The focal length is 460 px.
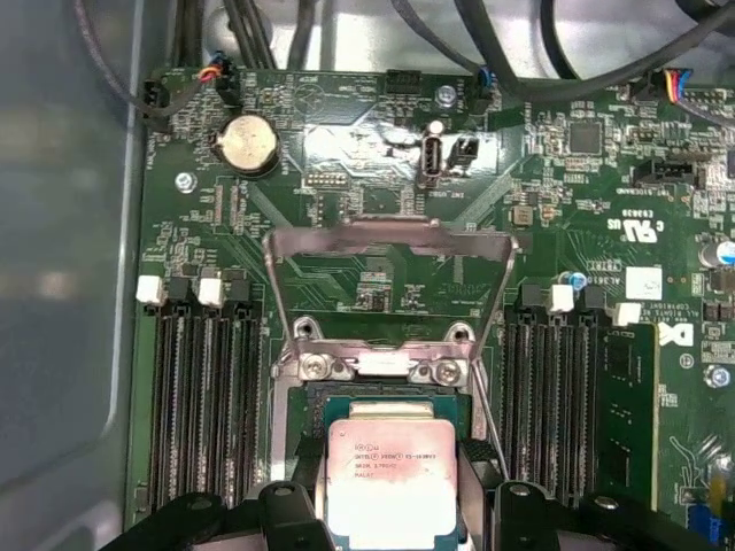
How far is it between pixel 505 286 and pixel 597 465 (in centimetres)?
7.0

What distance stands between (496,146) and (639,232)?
0.06 meters

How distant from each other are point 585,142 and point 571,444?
110 millimetres

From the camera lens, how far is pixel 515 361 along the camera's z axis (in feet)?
0.53

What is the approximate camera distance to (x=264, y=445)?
0.16 metres

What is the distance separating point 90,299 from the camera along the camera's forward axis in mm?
143

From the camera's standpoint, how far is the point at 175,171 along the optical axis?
0.552 feet

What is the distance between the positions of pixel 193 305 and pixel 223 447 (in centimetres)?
5.2

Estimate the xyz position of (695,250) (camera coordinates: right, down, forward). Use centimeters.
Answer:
(12.1, -1.2, 16.5)

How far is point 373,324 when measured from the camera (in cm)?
16.5

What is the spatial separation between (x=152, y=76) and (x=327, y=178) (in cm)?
7.6

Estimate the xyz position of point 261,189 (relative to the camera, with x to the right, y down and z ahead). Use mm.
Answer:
(-38, -34, 168)

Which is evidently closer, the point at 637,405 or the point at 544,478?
the point at 637,405

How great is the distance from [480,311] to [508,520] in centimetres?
8.1

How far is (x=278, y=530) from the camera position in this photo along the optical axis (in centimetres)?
9.0

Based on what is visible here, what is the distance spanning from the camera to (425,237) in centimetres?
16.6

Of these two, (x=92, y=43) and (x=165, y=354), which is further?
(x=165, y=354)

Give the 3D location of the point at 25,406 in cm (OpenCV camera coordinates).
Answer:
(-8.9, 3.3, 11.7)

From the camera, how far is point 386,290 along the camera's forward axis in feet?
0.54

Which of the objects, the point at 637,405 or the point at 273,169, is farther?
the point at 273,169

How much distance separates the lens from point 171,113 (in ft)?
0.51
